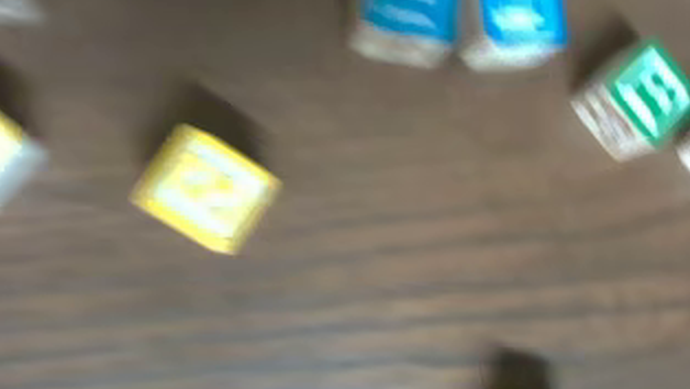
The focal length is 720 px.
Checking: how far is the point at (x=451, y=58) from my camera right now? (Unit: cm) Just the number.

28.4

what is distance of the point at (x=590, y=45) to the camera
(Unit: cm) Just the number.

29.3

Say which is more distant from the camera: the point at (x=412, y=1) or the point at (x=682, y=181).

point at (x=682, y=181)

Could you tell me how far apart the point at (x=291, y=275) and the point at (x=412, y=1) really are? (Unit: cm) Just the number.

10.7

